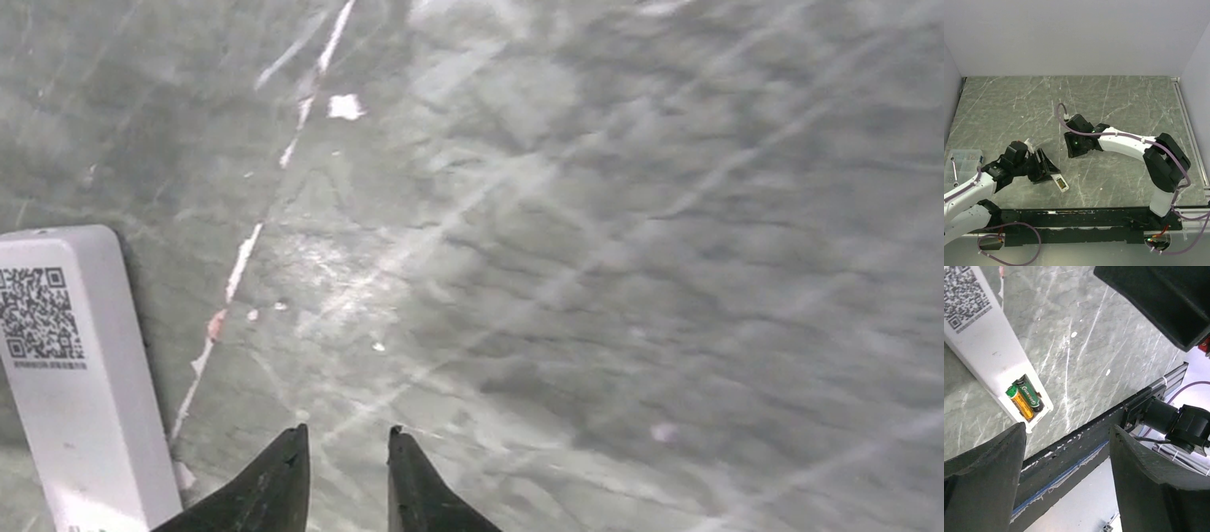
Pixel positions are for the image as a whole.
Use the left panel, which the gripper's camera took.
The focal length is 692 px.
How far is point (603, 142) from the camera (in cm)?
15.1
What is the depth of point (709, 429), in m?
0.168
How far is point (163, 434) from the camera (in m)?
0.210
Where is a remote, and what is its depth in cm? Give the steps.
Pixel: (75, 394)
Edge pixels: (16, 408), (151, 370)
Size in the image = sqrt((151 - 16)^2 + (408 - 370)^2) = 140 px
True size: about 4.0 cm
Depth = focal length * true size / size in the image = 692 * 4.0 / 140 = 19.8 cm
